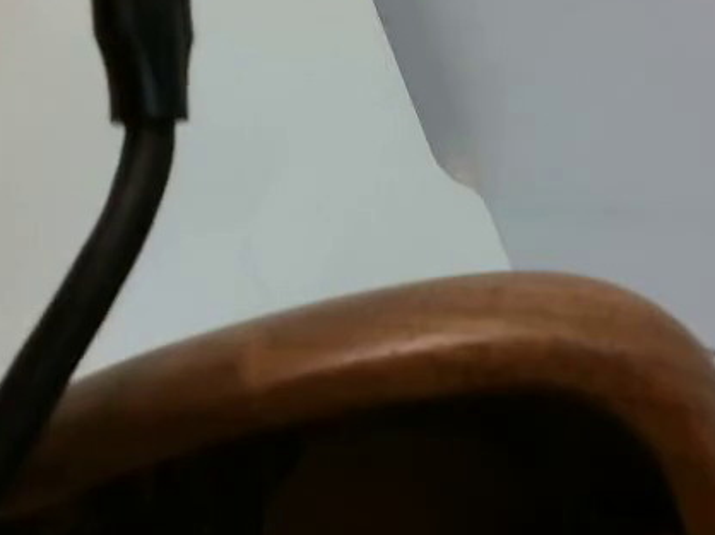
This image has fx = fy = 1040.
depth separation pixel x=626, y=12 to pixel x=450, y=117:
103 millimeters
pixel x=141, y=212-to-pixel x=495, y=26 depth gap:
439 millimeters
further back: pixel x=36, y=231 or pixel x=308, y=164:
pixel x=308, y=164
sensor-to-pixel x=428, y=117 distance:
606 millimeters
